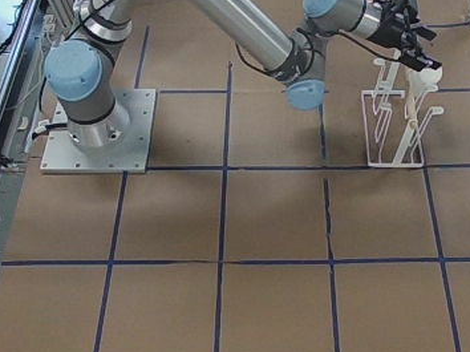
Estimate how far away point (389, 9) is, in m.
0.988
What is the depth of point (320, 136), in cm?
122.5
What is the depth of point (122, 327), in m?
0.995
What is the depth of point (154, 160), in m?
1.194
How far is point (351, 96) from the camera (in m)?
1.286
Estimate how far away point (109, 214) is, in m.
1.122
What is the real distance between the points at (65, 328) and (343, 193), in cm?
66.4
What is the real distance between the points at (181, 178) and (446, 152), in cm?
64.7
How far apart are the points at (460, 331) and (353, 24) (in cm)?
65.4
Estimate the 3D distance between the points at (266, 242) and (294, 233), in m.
0.066
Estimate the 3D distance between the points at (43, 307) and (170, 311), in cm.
26.6
